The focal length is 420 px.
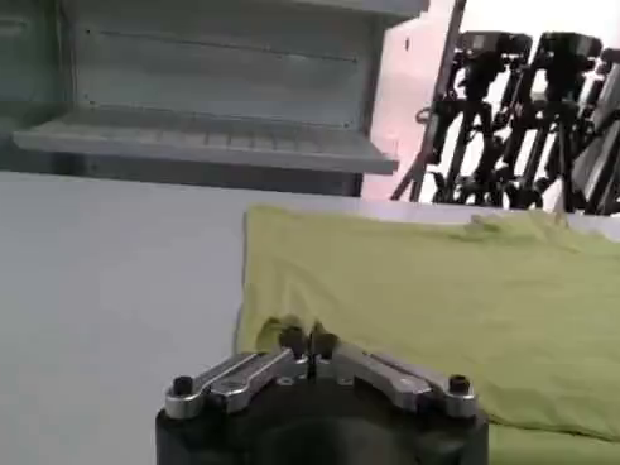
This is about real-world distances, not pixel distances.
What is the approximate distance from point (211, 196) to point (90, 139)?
59.0cm

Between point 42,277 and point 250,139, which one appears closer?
point 42,277

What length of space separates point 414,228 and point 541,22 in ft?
5.00

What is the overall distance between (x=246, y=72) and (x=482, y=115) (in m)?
0.69

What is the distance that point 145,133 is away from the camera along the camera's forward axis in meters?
1.01

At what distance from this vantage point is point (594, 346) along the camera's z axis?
0.33m

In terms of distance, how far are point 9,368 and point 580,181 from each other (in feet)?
5.63

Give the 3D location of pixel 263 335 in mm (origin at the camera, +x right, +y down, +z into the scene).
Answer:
(-32, 69, 277)

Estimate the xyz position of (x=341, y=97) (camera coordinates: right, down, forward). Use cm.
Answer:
(9.7, -42.4, 132.8)

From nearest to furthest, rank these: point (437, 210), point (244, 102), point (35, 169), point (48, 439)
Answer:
point (48, 439), point (437, 210), point (35, 169), point (244, 102)

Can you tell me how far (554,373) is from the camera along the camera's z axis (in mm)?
287

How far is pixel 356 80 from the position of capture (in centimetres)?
131.5

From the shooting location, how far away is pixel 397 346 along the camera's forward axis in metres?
0.29

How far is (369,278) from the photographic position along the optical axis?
0.37 meters

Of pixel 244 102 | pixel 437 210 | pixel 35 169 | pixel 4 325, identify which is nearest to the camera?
pixel 4 325

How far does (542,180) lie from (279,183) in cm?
87.4

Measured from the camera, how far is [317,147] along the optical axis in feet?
3.62

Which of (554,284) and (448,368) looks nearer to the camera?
(448,368)

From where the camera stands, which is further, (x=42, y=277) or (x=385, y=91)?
(x=385, y=91)

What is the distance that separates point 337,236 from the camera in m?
0.44

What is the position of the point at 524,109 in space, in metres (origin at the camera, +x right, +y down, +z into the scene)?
(0.595, -0.342, 1.198)

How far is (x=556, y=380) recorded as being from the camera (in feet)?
0.92

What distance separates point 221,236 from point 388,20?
3.206 feet
